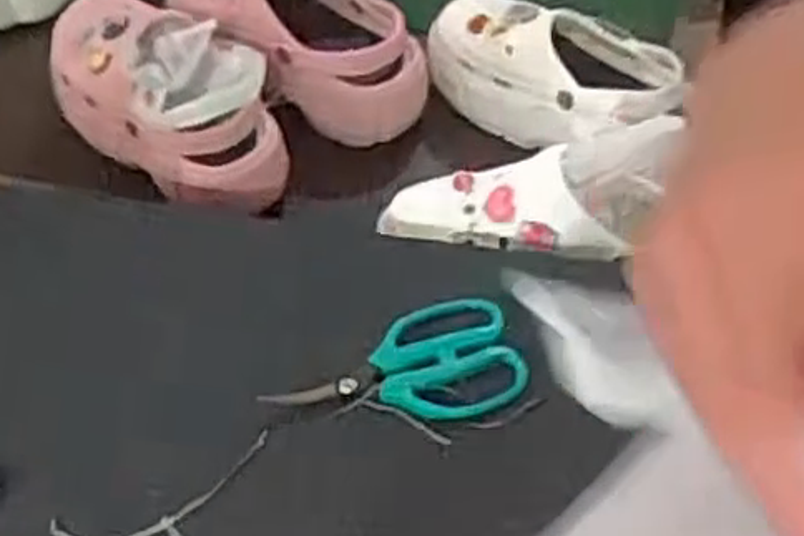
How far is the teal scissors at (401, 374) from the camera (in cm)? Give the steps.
Edge pixels: (264, 404), (508, 323)
Physical size across the line of sight ≈ 15.3 cm
Apparent size = √((508 − 264)² + (404 − 323)²) = 257 px
Focal length ≈ 1110 px
Distance from the camera = focal length × physical size ÷ apparent size = 1110 × 15.3 ÷ 257 = 66.1 cm
